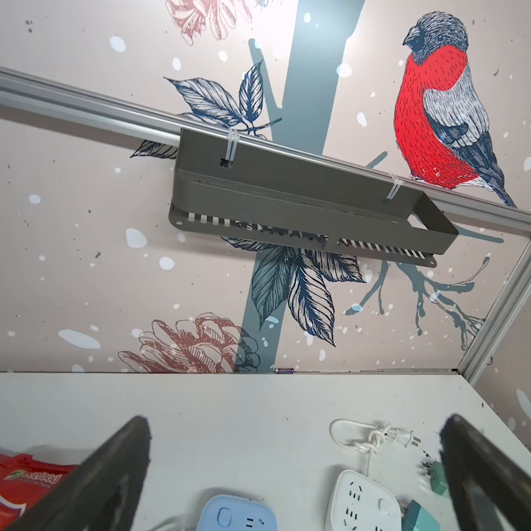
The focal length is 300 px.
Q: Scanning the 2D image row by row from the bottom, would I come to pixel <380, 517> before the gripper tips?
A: yes
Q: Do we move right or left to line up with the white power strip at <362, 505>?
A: right
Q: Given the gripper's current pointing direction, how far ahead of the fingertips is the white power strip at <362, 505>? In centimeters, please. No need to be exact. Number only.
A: 17
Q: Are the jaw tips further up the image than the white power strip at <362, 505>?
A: yes
